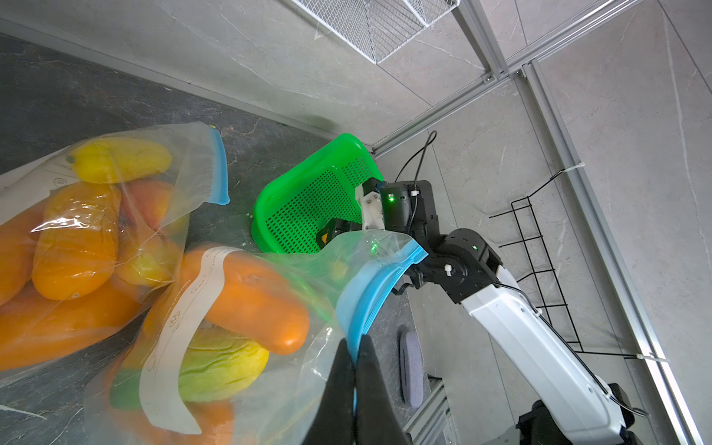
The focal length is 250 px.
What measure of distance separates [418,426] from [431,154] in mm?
708

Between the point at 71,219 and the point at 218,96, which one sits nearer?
the point at 71,219

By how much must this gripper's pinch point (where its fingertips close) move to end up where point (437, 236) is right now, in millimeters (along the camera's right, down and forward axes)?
(109, -21, 239)

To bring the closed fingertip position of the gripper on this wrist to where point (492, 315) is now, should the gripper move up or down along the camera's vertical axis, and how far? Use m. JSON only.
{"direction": "down", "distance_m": 0.062}

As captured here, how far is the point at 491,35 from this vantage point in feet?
1.653

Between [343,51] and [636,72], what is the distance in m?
0.603

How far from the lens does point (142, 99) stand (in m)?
0.390

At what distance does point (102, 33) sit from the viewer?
35.9 centimetres

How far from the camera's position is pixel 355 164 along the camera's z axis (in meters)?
0.657

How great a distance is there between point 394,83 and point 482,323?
533 millimetres

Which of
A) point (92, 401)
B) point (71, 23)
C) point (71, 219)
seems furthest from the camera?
point (71, 23)

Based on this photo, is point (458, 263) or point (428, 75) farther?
point (428, 75)

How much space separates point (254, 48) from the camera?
43.8 centimetres

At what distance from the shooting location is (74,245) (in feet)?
0.714

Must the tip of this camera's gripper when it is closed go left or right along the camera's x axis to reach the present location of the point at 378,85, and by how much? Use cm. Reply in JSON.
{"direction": "right", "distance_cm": 5.5}

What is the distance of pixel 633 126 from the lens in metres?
0.511

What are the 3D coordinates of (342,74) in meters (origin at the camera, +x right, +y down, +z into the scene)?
(-0.029, -0.283, 0.544)

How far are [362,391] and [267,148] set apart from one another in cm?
53.6

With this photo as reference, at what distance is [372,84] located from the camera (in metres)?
0.599

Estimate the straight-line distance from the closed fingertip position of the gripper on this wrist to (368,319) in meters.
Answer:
0.014

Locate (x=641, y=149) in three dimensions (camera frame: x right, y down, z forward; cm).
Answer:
(58.0, -11.9, 50.3)

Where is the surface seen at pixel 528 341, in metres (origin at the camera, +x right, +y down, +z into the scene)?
(0.193, 0.135, 0.278)

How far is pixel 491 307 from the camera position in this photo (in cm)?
29.0

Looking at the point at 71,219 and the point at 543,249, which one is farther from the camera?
the point at 543,249

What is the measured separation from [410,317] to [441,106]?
1.968 feet

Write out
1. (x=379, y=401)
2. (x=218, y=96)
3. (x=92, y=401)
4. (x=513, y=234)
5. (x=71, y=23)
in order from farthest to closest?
(x=513, y=234), (x=218, y=96), (x=71, y=23), (x=92, y=401), (x=379, y=401)

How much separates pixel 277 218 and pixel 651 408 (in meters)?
0.814
